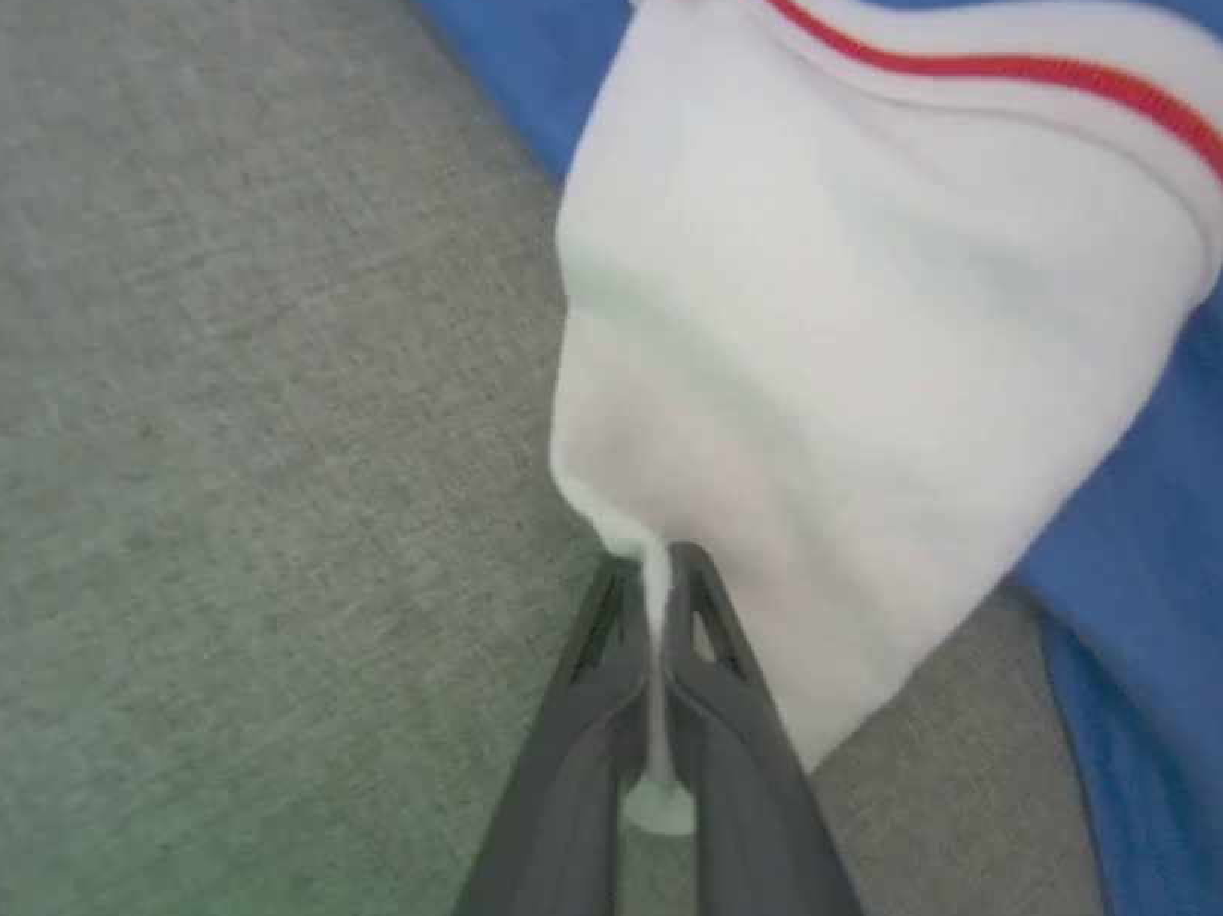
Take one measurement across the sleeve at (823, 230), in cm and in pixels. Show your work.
True size ≈ 8.9 cm
Opposite edges: (597, 97), (1133, 413)
Size in the image = sqrt((1133 - 597)^2 + (413 - 97)^2) = 622 px
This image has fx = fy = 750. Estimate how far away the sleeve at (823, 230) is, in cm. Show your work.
Distance from the camera = focal length * true size / size in the image = 750 * 8.9 / 622 = 10.7 cm
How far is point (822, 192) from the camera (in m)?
0.103
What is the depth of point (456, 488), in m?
0.102
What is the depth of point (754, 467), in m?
0.107
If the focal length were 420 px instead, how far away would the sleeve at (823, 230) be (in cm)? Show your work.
Distance from the camera = focal length * true size / size in the image = 420 * 8.9 / 622 = 6.0 cm
